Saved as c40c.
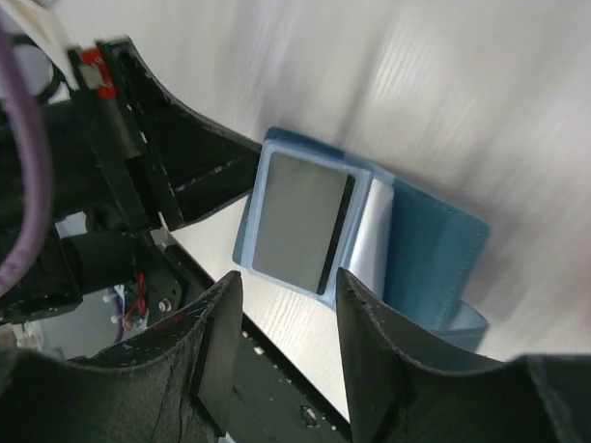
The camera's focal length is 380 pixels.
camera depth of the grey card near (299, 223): 22.8 cm.
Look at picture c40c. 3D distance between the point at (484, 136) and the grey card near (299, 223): 10.9 cm.
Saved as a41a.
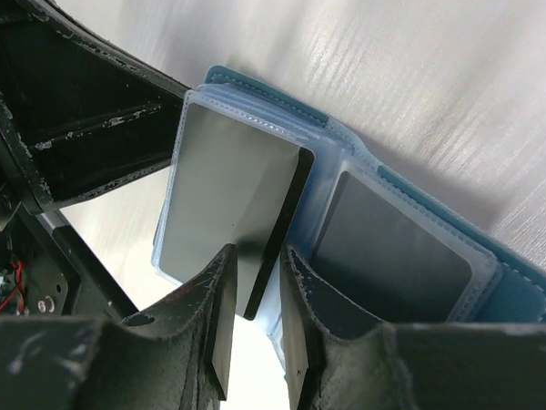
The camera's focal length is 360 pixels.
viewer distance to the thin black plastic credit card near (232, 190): 14.3 cm.
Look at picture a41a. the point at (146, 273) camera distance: 22.0 cm.
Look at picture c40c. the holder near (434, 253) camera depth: 20.2 cm.
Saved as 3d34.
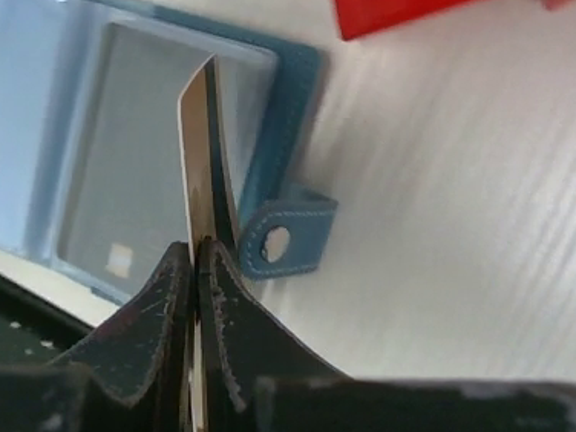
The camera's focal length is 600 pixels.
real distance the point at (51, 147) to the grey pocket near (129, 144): 2.9 cm.
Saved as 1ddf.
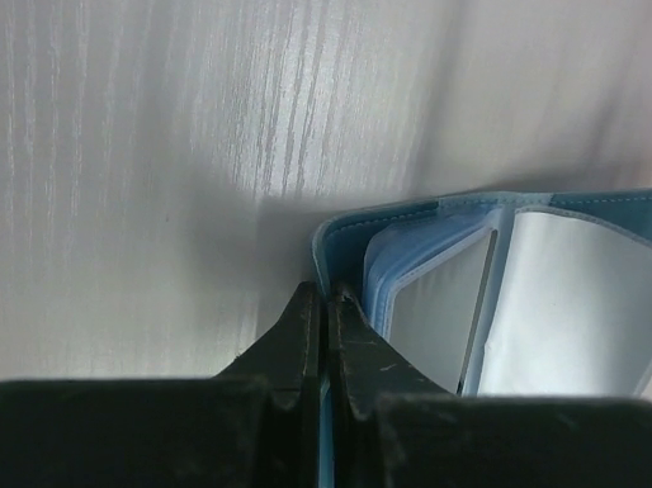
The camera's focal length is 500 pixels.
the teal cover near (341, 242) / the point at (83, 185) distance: 6.8 cm.
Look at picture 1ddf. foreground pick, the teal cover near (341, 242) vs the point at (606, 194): The teal cover near (341, 242).
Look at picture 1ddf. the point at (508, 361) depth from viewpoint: 18.2 cm.
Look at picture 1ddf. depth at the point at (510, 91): 15.2 cm.
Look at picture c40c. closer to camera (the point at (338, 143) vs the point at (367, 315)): The point at (367, 315).
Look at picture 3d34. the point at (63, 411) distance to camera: 3.2 cm.
